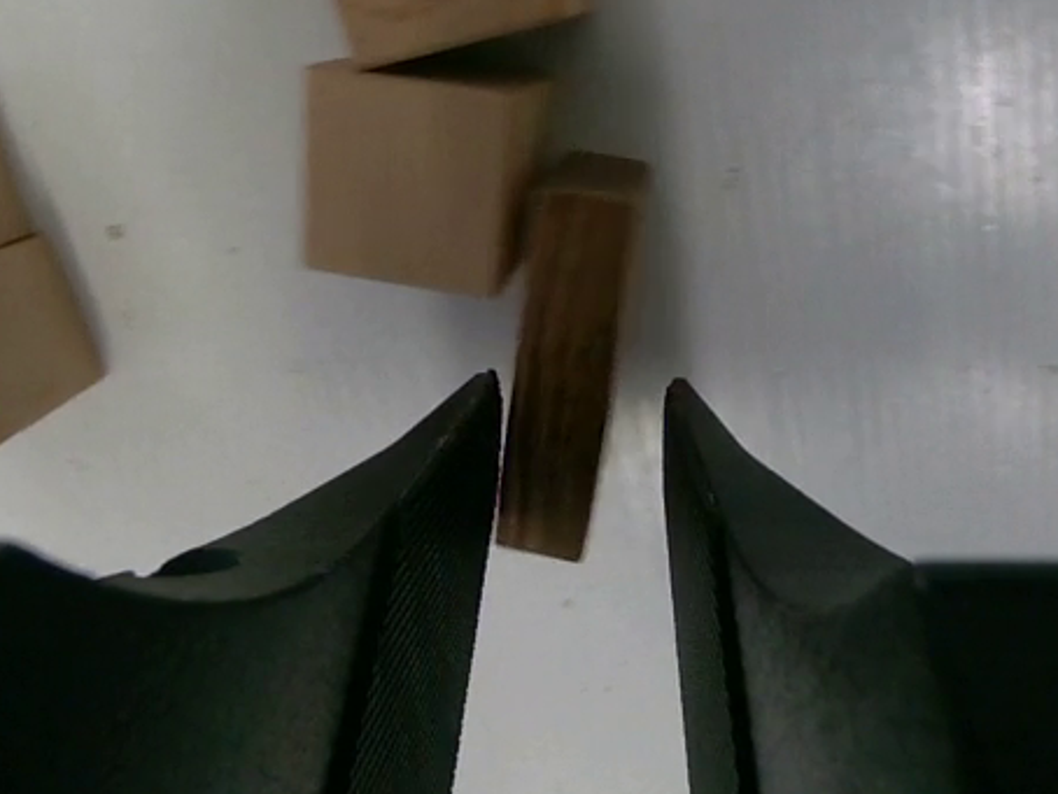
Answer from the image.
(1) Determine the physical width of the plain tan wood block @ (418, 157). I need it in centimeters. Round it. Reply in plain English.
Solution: The real width of the plain tan wood block @ (418, 157) is roughly 3 centimeters.
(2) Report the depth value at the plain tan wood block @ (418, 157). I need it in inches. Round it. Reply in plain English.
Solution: Relative to the camera, the plain tan wood block @ (418, 157) sits at a depth of 5 inches.
